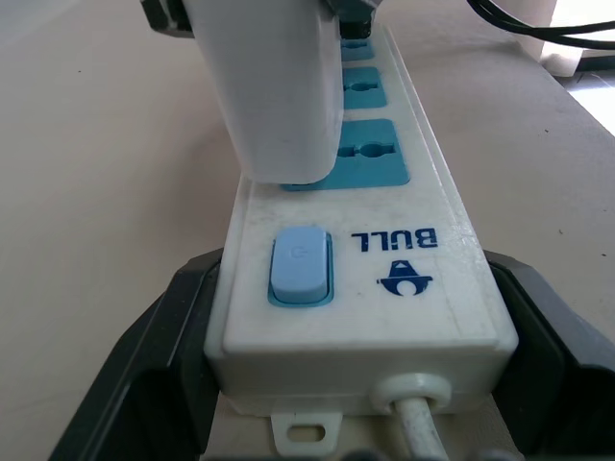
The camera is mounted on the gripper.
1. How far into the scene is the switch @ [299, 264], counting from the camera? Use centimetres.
Maybe 7.2 cm.
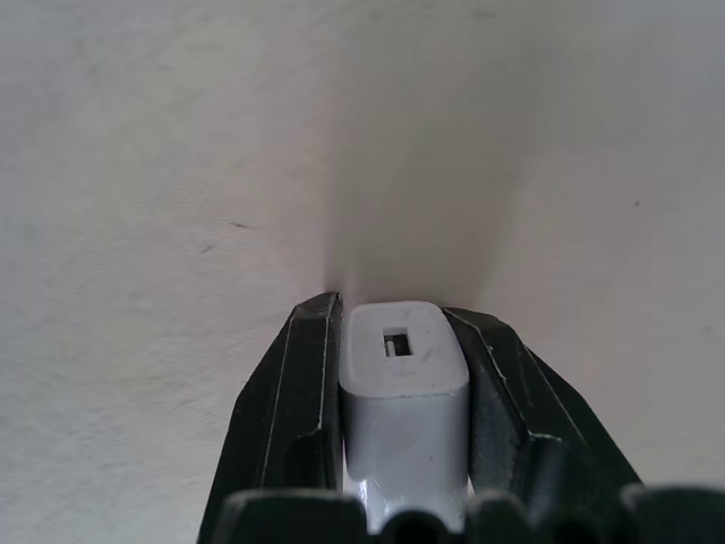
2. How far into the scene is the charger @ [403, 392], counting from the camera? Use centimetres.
Maybe 7.5 cm.
